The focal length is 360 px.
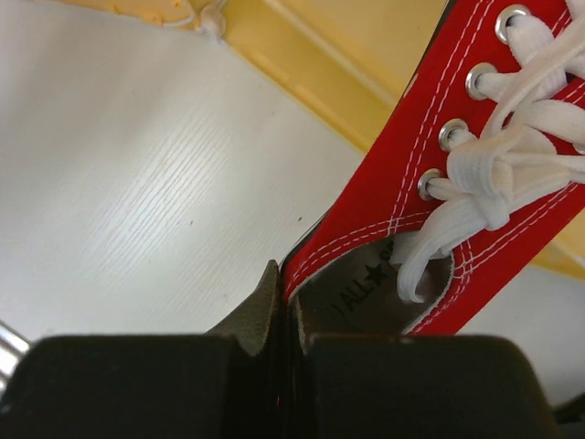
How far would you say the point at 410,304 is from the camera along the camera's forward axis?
124 millimetres

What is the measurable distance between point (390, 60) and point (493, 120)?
116 millimetres

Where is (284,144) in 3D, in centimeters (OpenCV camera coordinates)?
(-0.6, -7.6, 35.7)

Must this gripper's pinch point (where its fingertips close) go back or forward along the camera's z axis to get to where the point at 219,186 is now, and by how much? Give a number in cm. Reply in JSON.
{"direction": "forward", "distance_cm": 20.9}

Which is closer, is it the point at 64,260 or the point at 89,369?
the point at 89,369

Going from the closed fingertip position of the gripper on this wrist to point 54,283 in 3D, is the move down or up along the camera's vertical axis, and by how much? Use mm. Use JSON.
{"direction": "down", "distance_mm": 44}

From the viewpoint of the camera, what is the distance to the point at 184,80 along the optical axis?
1.142 feet

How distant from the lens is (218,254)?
364 millimetres

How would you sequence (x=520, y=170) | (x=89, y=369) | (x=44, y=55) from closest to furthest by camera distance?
(x=89, y=369) < (x=520, y=170) < (x=44, y=55)

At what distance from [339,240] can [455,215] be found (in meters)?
0.035

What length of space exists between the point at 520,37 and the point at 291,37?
0.280 m

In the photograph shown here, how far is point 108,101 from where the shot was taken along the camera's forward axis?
13.67 inches

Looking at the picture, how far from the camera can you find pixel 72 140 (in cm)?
34.9

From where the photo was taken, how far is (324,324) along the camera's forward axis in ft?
0.277

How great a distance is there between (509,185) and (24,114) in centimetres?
41.7

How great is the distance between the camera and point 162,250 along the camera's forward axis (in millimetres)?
361

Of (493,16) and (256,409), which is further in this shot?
(493,16)

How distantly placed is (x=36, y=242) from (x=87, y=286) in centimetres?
6.7

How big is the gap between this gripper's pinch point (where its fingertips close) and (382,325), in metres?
0.044

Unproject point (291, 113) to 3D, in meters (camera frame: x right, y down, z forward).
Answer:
(0.000, -0.106, 0.355)

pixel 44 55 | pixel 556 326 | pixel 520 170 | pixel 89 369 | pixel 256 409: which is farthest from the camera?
pixel 556 326

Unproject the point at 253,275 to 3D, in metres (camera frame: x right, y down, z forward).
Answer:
(-0.038, 0.057, 0.367)

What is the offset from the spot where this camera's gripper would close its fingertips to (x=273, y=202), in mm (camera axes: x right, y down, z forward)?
(-15, -39, 212)

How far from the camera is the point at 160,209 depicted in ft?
1.175

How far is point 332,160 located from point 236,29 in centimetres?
15.7

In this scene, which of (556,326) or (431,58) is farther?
(556,326)

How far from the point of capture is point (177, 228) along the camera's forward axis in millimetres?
360
